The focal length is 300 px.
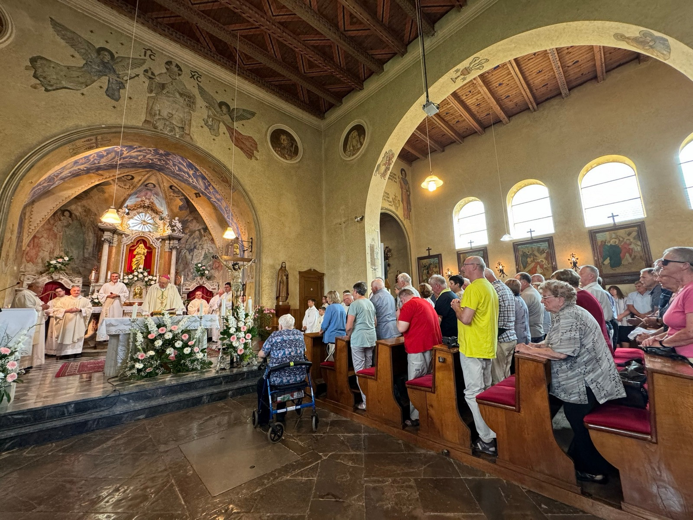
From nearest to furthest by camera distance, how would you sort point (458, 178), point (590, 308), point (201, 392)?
point (590, 308) → point (201, 392) → point (458, 178)

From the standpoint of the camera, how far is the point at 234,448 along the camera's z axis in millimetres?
3098

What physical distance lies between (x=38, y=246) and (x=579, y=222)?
16527 mm

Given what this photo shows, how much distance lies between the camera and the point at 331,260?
30.9 ft

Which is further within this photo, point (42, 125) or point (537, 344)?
point (42, 125)

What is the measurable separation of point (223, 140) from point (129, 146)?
7.17ft

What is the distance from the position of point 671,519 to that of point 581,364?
91cm

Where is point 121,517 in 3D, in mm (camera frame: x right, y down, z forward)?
(-1565, 1791, 2102)

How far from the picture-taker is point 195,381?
476 cm

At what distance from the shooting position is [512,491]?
2281 millimetres

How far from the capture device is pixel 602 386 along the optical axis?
214cm

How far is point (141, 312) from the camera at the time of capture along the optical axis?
774 centimetres

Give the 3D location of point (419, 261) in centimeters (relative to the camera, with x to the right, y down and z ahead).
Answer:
(318, 5, 1307)

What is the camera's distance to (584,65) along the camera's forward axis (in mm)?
9008

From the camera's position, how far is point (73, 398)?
12.6 feet

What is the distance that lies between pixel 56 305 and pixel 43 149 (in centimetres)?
385

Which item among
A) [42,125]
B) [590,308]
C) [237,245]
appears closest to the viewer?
[590,308]

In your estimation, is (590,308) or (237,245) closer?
(590,308)

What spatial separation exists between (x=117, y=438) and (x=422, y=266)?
11.3m

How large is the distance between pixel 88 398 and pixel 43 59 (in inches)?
258

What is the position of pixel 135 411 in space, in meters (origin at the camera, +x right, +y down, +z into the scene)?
(-2.79, 2.01, 3.99)

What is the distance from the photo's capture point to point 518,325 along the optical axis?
384 cm

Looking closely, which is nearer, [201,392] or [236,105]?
[201,392]
